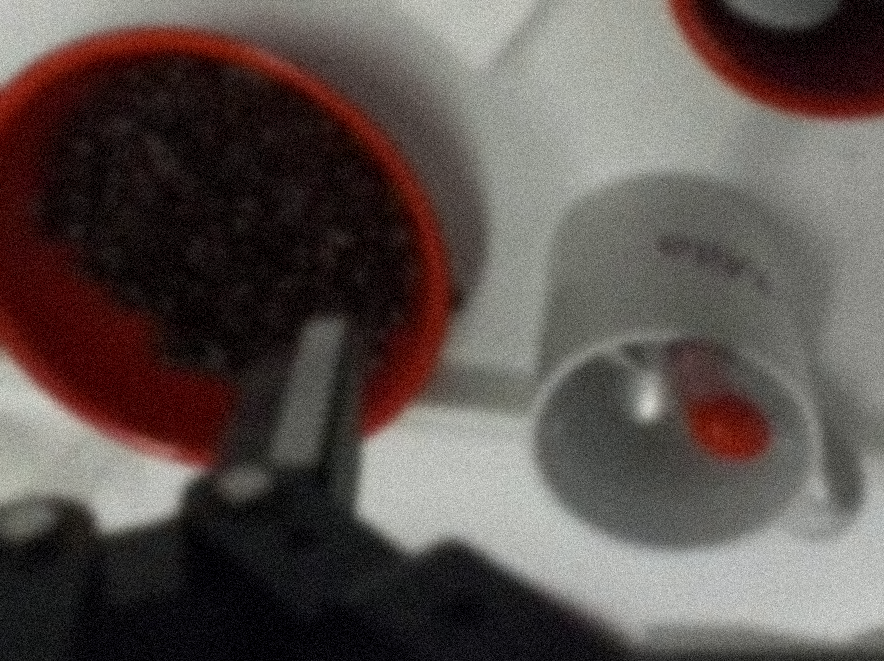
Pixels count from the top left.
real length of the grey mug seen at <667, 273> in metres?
About 0.119m, I think.
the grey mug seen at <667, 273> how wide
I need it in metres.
That'd be about 0.078m.
